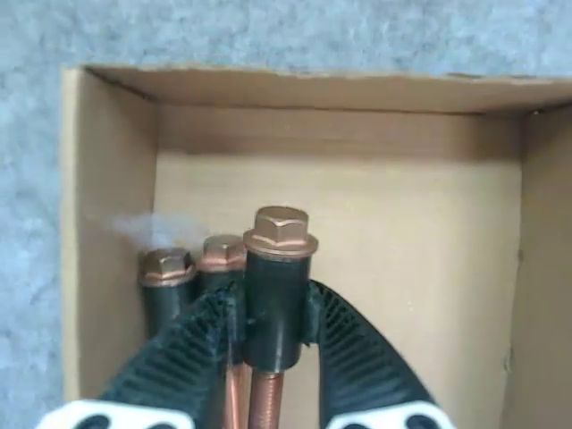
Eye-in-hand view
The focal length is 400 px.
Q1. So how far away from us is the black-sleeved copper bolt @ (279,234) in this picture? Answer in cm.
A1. approximately 11.1 centimeters

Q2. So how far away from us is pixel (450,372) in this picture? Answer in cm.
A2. approximately 16.1 centimeters

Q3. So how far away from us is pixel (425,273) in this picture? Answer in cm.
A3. approximately 15.7 centimeters

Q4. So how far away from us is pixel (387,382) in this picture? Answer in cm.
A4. approximately 8.5 centimeters

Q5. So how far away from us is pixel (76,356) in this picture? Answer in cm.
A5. approximately 10.5 centimeters

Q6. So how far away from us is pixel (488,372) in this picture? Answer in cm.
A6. approximately 16.1 centimeters

